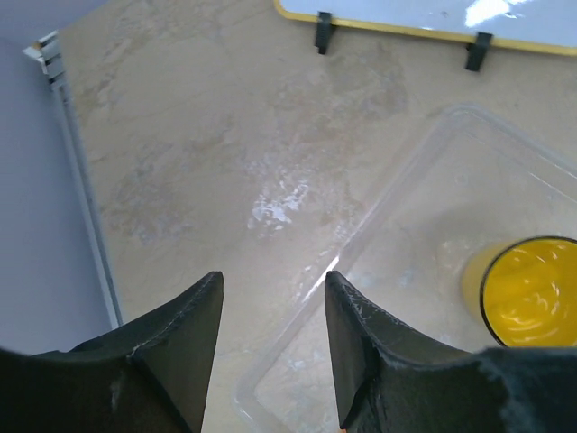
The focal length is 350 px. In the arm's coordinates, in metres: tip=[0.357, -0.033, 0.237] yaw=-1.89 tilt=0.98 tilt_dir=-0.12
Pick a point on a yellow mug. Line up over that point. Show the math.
Yellow mug: at (519, 284)
Spot straight below the gripper: (343, 269)
Gap right in the picture: about 0.157 m
Gap up in the picture: about -0.012 m
Picture right, in the arm's axes = (cos(yaw), sin(yaw)) = (cos(-1.89), sin(-1.89)) = (-0.314, -0.949)
Picture up, in the arm's axes = (-sin(yaw), cos(yaw)) = (0.949, -0.314)
Move = gap right * picture right + gap up * picture up = 0.157 * (-0.314, -0.949) + (-0.012) * (0.949, -0.314) = (-0.061, -0.145) m
Goal = tip + move = (0.357, -0.033) + (-0.061, -0.145) = (0.296, -0.178) m
Distance to move = sqrt((-0.061)^2 + (-0.145)^2) = 0.157 m
Lined up already (within 0.02 m)? 0.157 >= 0.02, so no
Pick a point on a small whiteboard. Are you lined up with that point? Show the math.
Small whiteboard: at (542, 26)
Spot straight below the gripper: (343, 269)
Gap right in the picture: about 0.176 m
Gap up in the picture: about 0.204 m
Picture right, in the arm's axes = (cos(yaw), sin(yaw)) = (cos(-1.89), sin(-1.89)) = (-0.314, -0.949)
Picture up, in the arm's axes = (-sin(yaw), cos(yaw)) = (0.949, -0.314)
Move = gap right * picture right + gap up * picture up = 0.176 * (-0.314, -0.949) + 0.204 * (0.949, -0.314) = (0.138, -0.231) m
Goal = tip + move = (0.357, -0.033) + (0.138, -0.231) = (0.495, -0.264) m
Distance to move = sqrt(0.138^2 + (-0.231)^2) = 0.269 m
Lined up (within 0.02 m)? 0.269 >= 0.02, so no
